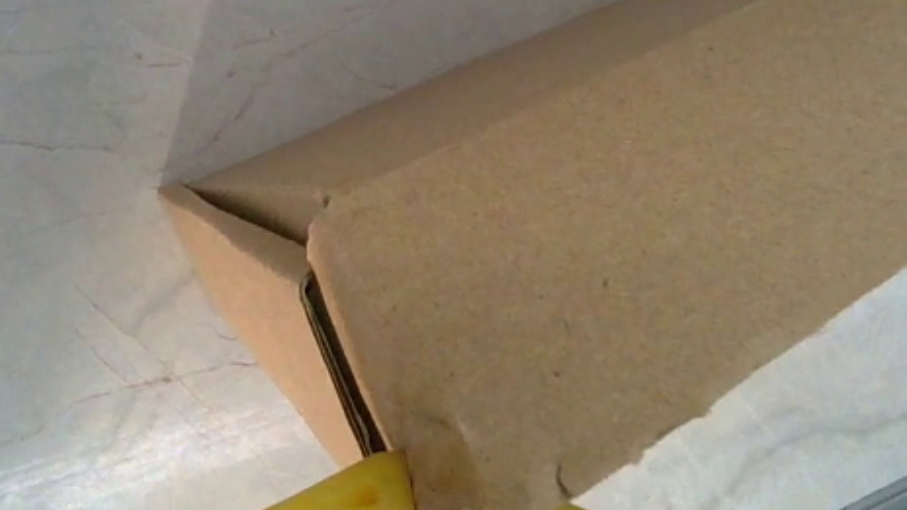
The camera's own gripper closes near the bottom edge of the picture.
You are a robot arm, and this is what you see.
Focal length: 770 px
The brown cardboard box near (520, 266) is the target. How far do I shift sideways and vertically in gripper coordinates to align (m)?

It's 0.012 m to the right and 0.027 m up.

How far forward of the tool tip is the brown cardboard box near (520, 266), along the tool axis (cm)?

That'd be 1.0 cm.

